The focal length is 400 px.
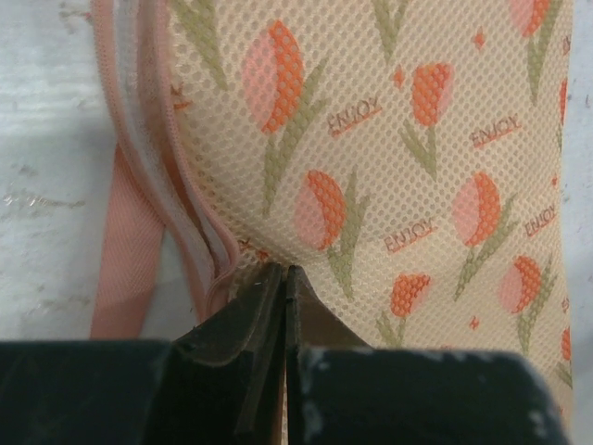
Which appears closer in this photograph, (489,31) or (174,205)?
(174,205)

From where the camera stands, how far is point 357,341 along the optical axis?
0.078 m

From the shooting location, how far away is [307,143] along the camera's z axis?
132mm

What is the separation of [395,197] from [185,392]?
11.9cm

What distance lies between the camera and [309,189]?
136 mm

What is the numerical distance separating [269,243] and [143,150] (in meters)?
0.050

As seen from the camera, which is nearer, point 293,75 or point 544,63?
point 293,75

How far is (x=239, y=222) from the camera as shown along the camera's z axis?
0.132 meters

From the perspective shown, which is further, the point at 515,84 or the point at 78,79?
the point at 515,84

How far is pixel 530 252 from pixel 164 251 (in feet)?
0.506

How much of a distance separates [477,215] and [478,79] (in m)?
0.053

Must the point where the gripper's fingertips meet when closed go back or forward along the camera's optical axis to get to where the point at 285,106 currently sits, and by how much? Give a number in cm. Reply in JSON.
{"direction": "back", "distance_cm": 2.2}

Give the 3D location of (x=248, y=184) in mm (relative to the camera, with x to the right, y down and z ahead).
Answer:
(-15, -12, 129)

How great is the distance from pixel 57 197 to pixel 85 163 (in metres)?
0.013

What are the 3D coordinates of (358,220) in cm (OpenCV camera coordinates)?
(2.2, -0.1, 14.5)

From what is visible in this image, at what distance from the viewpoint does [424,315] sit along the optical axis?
0.536ft

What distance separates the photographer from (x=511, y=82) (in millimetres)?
156

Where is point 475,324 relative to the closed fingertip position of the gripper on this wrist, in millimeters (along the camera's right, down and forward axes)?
(84, 26, 27)

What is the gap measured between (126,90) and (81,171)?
0.028 metres

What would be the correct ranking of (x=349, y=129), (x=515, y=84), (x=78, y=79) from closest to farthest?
(x=78, y=79) → (x=349, y=129) → (x=515, y=84)

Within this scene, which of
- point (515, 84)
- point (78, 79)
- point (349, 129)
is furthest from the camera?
point (515, 84)

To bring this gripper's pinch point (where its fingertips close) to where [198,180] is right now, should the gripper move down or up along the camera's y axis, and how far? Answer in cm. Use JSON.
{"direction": "up", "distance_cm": 3.2}

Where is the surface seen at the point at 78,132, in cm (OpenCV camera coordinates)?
(-6.4, -2.7, 11.8)

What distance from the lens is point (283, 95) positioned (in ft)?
0.414

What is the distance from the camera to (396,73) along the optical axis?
0.138 meters

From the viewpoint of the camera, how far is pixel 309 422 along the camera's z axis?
0.098 ft

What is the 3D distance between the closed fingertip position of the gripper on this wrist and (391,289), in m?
0.042
